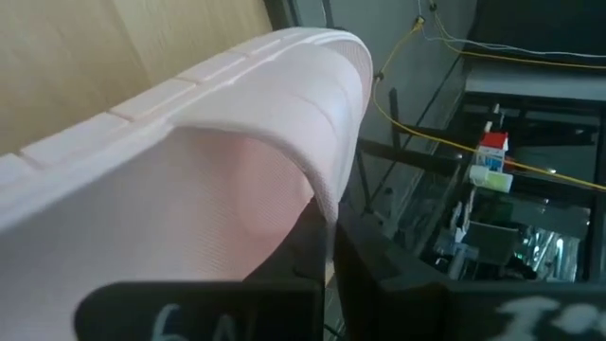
> At what distance from the camera does the surface at x=593, y=166 appear? [meters]
3.63 m
> If I drew a straight line from the surface at x=540, y=198 to the surface at x=519, y=94, how long would it be? [meters]
1.56 m
> From where this photo was taken, how far away is the surface at x=74, y=59? [meters]
0.13 m
> I'd like to know which is nearer the camera: the surface at x=201, y=273 or the surface at x=540, y=198.
The surface at x=201, y=273
> Is distance camera to the surface at x=169, y=15 smaller than 0.3 m? Answer yes or no.
Yes
> Ranking the surface at x=519, y=94 and the surface at x=373, y=185 by distance from the camera, which comes out farther?
The surface at x=519, y=94
